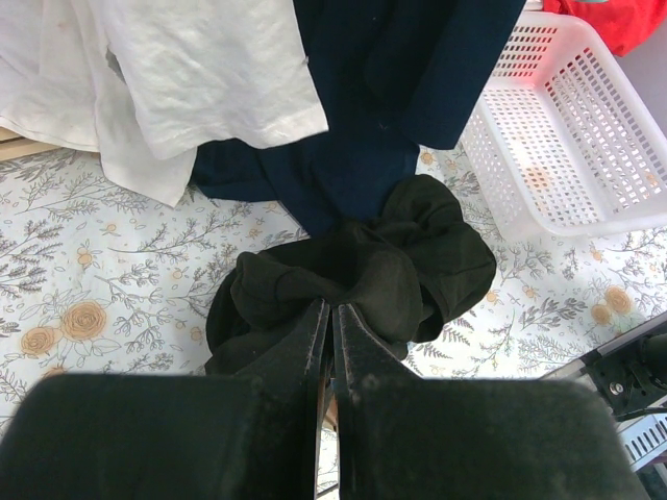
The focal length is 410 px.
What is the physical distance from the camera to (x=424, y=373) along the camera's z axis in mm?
448

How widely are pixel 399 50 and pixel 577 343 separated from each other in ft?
1.382

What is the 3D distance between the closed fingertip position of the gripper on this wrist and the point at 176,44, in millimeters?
208

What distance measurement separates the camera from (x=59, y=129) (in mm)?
416

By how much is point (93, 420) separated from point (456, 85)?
30.2 centimetres

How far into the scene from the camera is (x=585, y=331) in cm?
51.7

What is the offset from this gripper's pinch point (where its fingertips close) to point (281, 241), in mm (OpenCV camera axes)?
(-60, -36, 325)

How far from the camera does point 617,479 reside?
30 mm

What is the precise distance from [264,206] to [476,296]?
266mm

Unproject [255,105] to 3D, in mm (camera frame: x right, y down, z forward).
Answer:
(-57, -107, 286)

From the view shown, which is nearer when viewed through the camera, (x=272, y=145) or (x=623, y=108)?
(x=272, y=145)

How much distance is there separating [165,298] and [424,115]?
1.016 ft

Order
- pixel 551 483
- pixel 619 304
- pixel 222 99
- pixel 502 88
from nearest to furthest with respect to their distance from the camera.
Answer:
pixel 551 483
pixel 222 99
pixel 619 304
pixel 502 88

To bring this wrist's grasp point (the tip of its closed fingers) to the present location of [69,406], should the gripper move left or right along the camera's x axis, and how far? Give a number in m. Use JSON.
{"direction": "left", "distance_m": 0.018}

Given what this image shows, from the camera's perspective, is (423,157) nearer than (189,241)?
No

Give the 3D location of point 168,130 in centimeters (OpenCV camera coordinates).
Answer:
(-13.2, -9.9, 31.5)

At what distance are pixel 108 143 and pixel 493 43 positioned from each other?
381 millimetres

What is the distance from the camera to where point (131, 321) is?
1.324 feet

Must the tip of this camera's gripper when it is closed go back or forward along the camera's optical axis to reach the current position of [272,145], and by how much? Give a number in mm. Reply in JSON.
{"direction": "forward", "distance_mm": 168}

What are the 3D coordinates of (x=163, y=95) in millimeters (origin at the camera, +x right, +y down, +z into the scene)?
(-123, -115, 286)

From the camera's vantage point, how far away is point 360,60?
13.59 inches

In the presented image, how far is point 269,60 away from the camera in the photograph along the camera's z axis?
0.848ft

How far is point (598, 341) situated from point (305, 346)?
55.0 cm

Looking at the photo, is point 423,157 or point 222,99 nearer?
point 222,99

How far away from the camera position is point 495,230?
21.61 inches

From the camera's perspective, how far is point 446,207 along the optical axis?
48.6 cm

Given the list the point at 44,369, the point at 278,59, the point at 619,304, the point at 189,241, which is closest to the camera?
the point at 278,59
